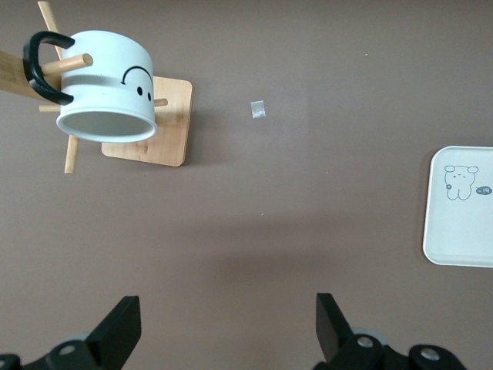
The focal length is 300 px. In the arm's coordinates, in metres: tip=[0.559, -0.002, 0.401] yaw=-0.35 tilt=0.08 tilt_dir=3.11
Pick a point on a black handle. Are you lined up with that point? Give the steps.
Black handle: pixel (33, 72)
Going straight down, the gripper lands at: (260, 196)
Error right in the image ≈ -0.172 m
Error up in the image ≈ 0.149 m
Image right, in the arm's axes = (cos(yaw), sin(yaw)) = (cos(-0.35), sin(-0.35)) = (0.939, -0.343)
Image up, in the arm's axes = (-sin(yaw), cos(yaw)) = (0.343, 0.939)
Move = error right × image right + error up × image up = -0.172 × (0.939, -0.343) + 0.149 × (0.343, 0.939) = (-0.110, 0.199) m
New position = tip + move = (0.559, -0.002) + (-0.110, 0.199) = (0.449, 0.197) m
Length of the move = √((-0.110)² + 0.199²) = 0.227 m
Lined up (within 0.02 m)? 0.227 ≥ 0.02, so no
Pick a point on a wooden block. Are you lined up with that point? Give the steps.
Wooden block: pixel (165, 149)
Going straight down, the gripper lands at: (260, 196)
Error right in the image ≈ -0.177 m
Error up in the image ≈ 0.091 m
Image right, in the arm's axes = (cos(yaw), sin(yaw)) = (cos(-0.35), sin(-0.35)) = (0.939, -0.343)
Image up, in the arm's axes = (-sin(yaw), cos(yaw)) = (0.343, 0.939)
Move = error right × image right + error up × image up = -0.177 × (0.939, -0.343) + 0.091 × (0.343, 0.939) = (-0.135, 0.146) m
New position = tip + move = (0.559, -0.002) + (-0.135, 0.146) = (0.424, 0.144) m
Length of the move = √((-0.135)² + 0.146²) = 0.199 m
Lined up (within 0.02 m)? 0.199 ≥ 0.02, so no
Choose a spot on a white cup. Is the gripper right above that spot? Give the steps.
White cup: pixel (105, 98)
Going straight down, the gripper lands at: (260, 196)
Error right in the image ≈ -0.128 m
Error up in the image ≈ 0.133 m
Image right, in the arm's axes = (cos(yaw), sin(yaw)) = (cos(-0.35), sin(-0.35)) = (0.939, -0.343)
Image up, in the arm's axes = (-sin(yaw), cos(yaw)) = (0.343, 0.939)
Move = error right × image right + error up × image up = -0.128 × (0.939, -0.343) + 0.133 × (0.343, 0.939) = (-0.075, 0.169) m
New position = tip + move = (0.559, -0.002) + (-0.075, 0.169) = (0.484, 0.167) m
Length of the move = √((-0.075)² + 0.169²) = 0.185 m
Lined up (within 0.02 m)? 0.185 ≥ 0.02, so no
